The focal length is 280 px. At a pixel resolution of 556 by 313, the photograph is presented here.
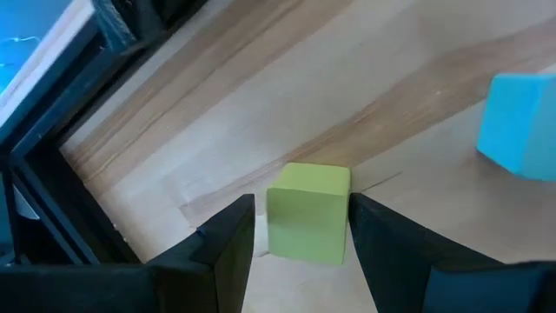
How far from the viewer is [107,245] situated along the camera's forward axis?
0.540 feet

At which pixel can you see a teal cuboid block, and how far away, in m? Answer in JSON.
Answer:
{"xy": [519, 124], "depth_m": 0.081}

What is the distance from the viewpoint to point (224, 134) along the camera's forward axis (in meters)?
0.134

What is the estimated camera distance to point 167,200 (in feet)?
0.506

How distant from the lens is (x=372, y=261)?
0.281 feet

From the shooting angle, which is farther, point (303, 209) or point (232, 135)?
point (232, 135)

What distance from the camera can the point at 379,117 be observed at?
114mm

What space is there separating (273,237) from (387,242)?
0.049 m

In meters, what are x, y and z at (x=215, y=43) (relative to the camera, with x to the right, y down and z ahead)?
(-0.028, -0.050, 0.123)

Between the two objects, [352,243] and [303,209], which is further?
[352,243]

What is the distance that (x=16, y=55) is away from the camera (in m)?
0.154

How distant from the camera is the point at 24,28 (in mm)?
148

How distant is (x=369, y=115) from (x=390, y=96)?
0.010 meters

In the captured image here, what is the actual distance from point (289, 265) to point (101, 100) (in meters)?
0.130

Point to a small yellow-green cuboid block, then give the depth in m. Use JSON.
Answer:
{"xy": [309, 211], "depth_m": 0.104}

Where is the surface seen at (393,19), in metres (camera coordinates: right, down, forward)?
(0.042, -0.051, 0.103)

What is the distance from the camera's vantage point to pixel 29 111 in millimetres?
140

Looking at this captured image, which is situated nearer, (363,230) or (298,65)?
(363,230)

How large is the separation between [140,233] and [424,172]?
0.515 ft
